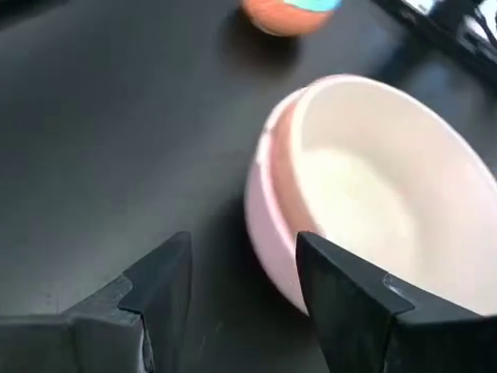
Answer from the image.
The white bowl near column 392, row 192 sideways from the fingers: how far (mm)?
Right: 131 mm.
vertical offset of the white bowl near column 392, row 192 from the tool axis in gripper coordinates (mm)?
Down: 36 mm.
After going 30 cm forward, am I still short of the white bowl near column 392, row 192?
No.
